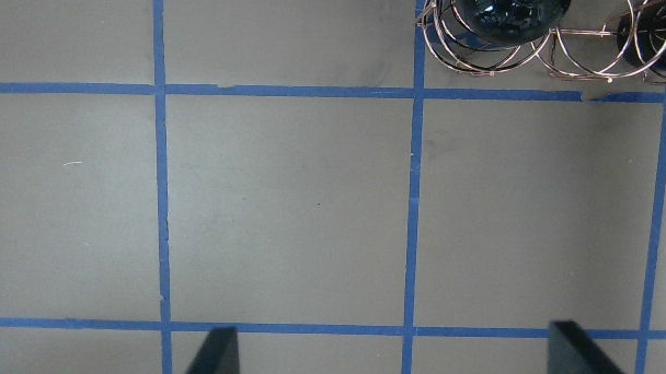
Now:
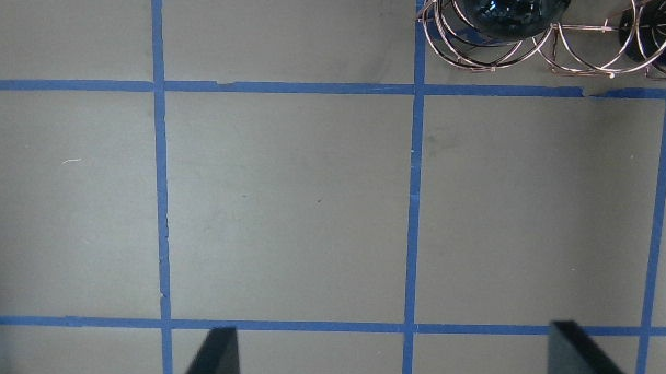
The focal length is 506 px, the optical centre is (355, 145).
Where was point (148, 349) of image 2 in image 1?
[147, 351]
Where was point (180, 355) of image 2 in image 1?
[179, 357]
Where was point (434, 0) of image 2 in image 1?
[433, 5]
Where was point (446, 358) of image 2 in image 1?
[445, 361]
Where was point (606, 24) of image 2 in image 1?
[604, 29]
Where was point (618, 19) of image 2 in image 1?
[616, 23]
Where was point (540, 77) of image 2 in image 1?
[539, 81]
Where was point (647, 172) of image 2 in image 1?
[645, 176]
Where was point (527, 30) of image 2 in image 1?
[526, 35]
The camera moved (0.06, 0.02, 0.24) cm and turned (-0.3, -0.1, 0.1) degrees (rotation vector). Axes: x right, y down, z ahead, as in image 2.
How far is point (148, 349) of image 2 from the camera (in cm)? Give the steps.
Match in image 1: (147, 351)
Lens distortion: small
With the camera's turn undone = (147, 351) rotated by (0.3, 0.1, -0.1) degrees = (149, 348)
Shift in x = 149 − 148 = 1 px, too small to triangulate
Depth by eye ≈ 51.3 cm
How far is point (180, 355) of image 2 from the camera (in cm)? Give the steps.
Match in image 1: (179, 357)
Lens distortion: small
With the camera's turn undone = (179, 357) rotated by (0.3, 0.1, -0.1) degrees = (181, 354)
Shift in x = 181 − 180 = 1 px, too small to triangulate
Depth by eye ≈ 51.4 cm
